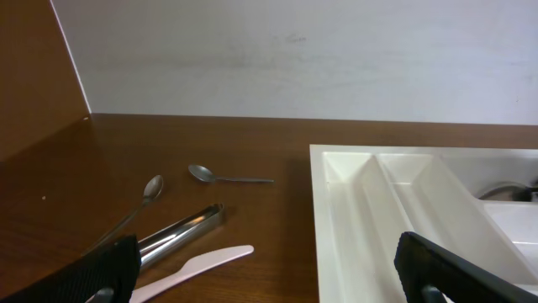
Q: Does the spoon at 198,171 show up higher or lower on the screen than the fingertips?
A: In the camera image, the spoon at 198,171 appears higher than the fingertips.
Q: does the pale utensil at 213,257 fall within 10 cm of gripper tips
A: No
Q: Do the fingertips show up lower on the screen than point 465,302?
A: No.
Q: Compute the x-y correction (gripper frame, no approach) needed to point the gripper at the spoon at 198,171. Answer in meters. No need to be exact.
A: Shift 0.11 m left and 0.14 m down.
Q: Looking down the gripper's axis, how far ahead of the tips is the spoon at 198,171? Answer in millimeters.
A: 294 mm ahead.
